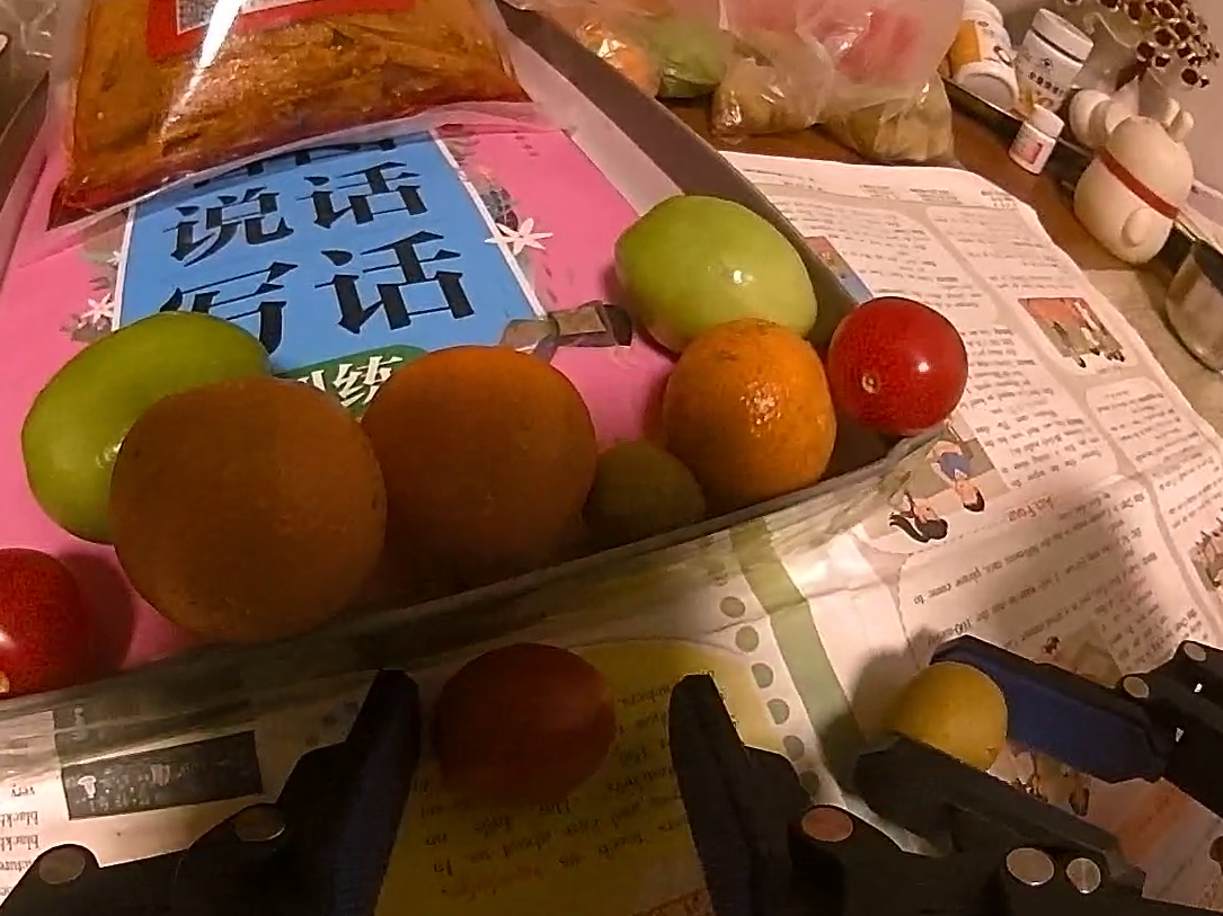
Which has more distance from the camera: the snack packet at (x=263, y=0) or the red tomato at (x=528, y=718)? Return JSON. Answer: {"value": "snack packet"}
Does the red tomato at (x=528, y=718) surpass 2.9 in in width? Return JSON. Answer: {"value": false}
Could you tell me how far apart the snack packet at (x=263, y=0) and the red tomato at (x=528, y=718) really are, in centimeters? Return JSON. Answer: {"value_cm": 23.2}
